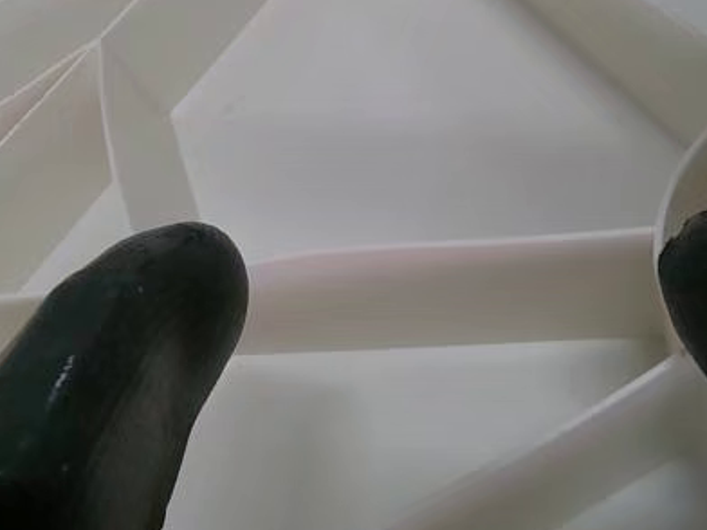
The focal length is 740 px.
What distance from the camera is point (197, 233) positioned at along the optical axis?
92 millimetres

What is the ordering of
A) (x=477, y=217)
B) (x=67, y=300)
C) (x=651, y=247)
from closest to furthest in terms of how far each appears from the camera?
(x=67, y=300) < (x=651, y=247) < (x=477, y=217)

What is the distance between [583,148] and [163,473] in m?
0.104

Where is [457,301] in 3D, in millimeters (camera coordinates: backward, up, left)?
(-124, -6, -18)

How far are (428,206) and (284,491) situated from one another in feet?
0.206

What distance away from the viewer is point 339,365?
13.9 cm

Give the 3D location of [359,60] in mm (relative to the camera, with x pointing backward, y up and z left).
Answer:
(-187, 53, -2)

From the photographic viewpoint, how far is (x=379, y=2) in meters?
0.197

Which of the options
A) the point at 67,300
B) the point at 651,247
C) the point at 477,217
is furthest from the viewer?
the point at 477,217

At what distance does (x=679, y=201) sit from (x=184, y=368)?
0.263ft

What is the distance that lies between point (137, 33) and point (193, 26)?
17 mm

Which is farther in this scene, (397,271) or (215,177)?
(215,177)

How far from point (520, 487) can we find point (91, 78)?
0.143 metres

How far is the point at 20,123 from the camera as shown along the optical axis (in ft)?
0.592

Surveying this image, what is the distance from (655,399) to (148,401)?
0.207 feet

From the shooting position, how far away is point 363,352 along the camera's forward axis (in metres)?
0.138

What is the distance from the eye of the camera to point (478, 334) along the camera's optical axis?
0.129m

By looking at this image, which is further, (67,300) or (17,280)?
(17,280)

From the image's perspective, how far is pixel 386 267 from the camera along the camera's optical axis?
122 mm

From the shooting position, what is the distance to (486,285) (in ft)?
0.394

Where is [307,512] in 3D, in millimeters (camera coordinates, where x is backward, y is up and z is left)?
(-121, -39, 7)

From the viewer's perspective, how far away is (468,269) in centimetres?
11.9

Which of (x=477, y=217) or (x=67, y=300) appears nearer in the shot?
(x=67, y=300)
